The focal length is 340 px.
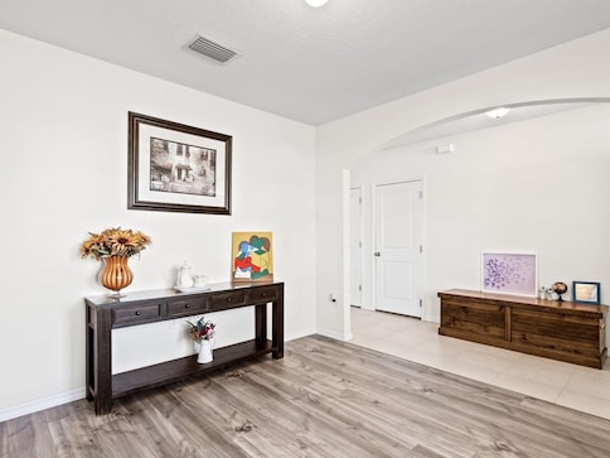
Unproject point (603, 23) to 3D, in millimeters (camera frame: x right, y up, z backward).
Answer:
(2034, 1395, -2276)

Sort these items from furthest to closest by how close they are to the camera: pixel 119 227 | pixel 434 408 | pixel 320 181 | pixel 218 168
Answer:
pixel 320 181, pixel 218 168, pixel 119 227, pixel 434 408

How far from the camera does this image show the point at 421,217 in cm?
511

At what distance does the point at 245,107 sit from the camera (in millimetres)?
3841

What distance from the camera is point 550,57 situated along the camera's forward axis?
2587mm

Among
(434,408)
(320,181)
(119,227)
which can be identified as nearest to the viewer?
(434,408)

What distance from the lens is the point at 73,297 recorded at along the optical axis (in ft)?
8.81

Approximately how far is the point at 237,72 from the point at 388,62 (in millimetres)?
1316

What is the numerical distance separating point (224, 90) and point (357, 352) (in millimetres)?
3088

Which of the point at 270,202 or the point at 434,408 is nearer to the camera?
the point at 434,408

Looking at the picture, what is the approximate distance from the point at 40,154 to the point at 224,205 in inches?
60.6

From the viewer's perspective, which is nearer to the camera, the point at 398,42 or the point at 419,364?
the point at 398,42

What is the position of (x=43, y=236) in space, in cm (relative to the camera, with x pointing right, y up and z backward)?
(-193, -6, -257)

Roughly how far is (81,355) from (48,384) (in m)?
0.26

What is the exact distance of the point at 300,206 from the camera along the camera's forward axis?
173 inches

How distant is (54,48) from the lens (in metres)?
2.68

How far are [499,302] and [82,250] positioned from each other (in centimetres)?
418

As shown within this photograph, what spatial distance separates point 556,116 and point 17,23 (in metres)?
5.10

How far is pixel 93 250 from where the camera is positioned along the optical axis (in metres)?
2.60

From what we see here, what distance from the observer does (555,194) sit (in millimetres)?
3874

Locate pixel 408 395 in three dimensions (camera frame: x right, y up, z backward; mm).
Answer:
(846, -1351, -2660)

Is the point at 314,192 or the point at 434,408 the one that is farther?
the point at 314,192

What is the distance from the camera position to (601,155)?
3553 millimetres
